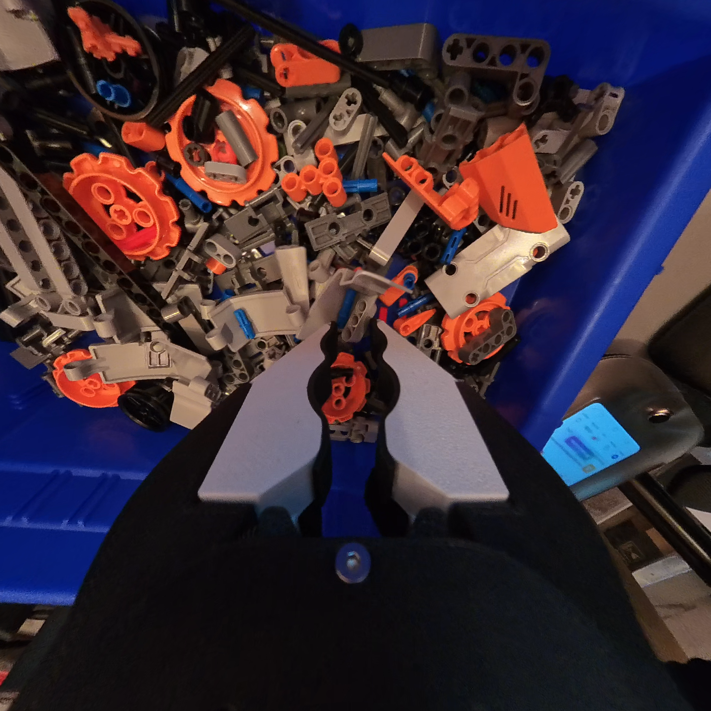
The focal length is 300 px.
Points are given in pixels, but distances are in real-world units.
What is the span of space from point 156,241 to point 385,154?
0.098m

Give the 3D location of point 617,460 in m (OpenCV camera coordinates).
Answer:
(0.174, 0.069, 0.198)

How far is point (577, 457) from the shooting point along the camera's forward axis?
0.198m

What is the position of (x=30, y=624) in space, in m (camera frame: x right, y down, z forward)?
(-0.285, 0.236, 0.262)

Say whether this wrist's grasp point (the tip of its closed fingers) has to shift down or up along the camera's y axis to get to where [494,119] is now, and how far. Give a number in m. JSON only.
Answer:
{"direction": "up", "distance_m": 0.070}

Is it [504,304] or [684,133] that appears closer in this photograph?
[684,133]

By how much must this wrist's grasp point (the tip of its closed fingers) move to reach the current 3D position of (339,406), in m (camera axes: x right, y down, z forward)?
(-0.009, 0.042, 0.007)

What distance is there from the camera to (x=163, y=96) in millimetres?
102

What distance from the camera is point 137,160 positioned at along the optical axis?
12.1 centimetres

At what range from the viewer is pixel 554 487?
0.065 meters

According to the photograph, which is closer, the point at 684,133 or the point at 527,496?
the point at 527,496

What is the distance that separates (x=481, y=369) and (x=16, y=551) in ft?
0.747

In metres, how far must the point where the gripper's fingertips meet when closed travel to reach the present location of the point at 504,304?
0.082

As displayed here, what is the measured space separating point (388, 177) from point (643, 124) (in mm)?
87

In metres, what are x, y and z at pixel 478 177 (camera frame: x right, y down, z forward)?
(0.046, -0.067, 0.112)

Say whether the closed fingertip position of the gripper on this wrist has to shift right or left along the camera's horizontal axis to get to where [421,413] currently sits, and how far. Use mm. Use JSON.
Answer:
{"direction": "right", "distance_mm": 18}

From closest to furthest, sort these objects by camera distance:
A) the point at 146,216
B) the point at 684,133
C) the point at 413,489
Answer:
the point at 413,489, the point at 684,133, the point at 146,216

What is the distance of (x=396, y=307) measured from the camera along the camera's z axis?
0.158 meters

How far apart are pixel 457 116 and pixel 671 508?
361 mm

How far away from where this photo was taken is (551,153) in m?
0.111

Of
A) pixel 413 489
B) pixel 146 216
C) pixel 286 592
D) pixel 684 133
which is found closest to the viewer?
pixel 286 592

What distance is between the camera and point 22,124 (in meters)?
0.105

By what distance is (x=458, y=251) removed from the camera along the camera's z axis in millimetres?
135

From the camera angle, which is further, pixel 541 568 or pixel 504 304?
pixel 504 304

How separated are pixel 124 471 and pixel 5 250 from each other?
111 mm

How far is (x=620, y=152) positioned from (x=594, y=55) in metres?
0.034

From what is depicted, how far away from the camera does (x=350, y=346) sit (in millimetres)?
162
